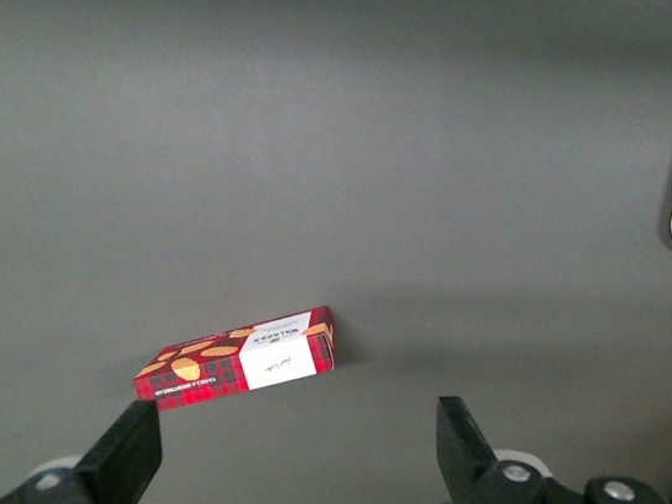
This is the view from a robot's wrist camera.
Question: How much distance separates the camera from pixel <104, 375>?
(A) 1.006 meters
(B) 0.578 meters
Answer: B

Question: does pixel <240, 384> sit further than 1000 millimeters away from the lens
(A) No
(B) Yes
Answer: A

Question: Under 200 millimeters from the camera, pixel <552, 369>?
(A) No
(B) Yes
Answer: A

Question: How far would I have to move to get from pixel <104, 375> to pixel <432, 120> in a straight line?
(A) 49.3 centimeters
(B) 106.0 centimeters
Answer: A

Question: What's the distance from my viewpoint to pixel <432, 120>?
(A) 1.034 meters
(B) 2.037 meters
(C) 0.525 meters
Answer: C

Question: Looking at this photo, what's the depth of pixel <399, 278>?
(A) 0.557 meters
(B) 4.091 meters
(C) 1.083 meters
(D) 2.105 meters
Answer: A

